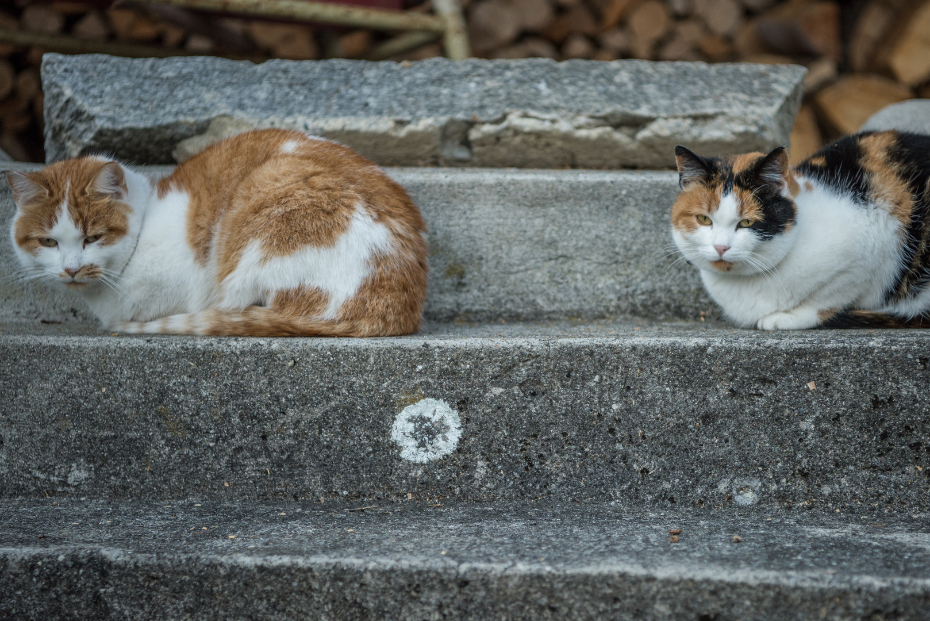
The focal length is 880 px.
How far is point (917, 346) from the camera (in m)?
0.691
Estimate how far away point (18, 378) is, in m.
0.755
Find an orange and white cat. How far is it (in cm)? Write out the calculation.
Pixel: (230, 241)
Opposite edges: (14, 226), (423, 252)
Size in pixels = √((423 - 14)² + (252 - 226)²) = 410 px
Actual size ≈ 39.0 cm
Distance from the camera = focal length × actual size / size in pixels = 880 × 39.0 / 410 = 83.7 cm
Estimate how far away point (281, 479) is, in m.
0.724
